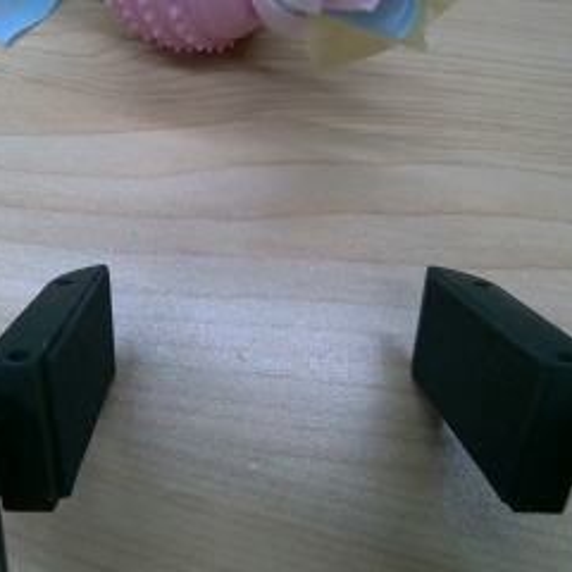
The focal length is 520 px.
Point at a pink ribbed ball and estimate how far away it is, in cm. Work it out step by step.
Position in the image: (187, 25)
Opposite edges: (127, 26), (258, 26)
Size in the image = 258 − 127 = 131 px
True size ≈ 3.6 cm
Depth = focal length × true size / size in the image = 520 × 3.6 / 131 = 14.3 cm
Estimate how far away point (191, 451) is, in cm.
9.8
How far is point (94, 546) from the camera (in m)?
0.090
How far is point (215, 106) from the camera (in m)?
0.142
